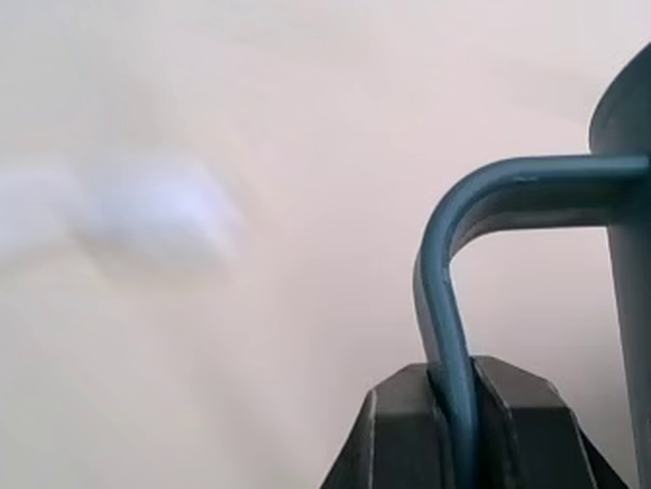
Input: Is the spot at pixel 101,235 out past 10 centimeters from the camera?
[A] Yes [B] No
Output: A
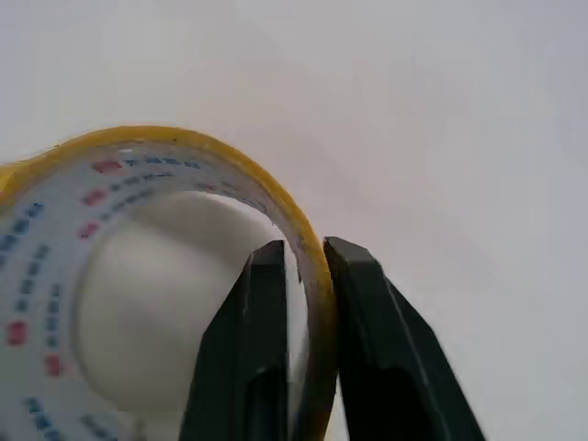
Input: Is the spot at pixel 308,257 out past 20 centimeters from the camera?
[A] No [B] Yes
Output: A
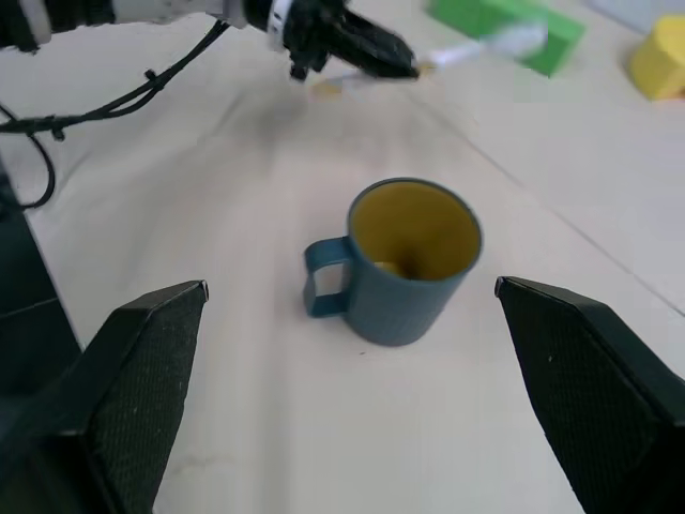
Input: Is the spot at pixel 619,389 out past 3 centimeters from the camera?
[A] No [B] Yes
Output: B
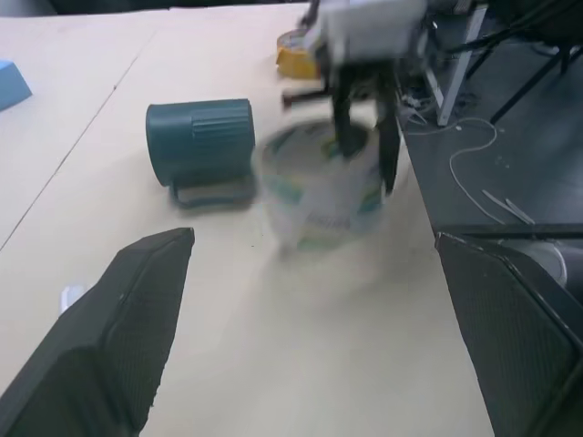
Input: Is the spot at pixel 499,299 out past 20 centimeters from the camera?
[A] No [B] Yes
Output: A
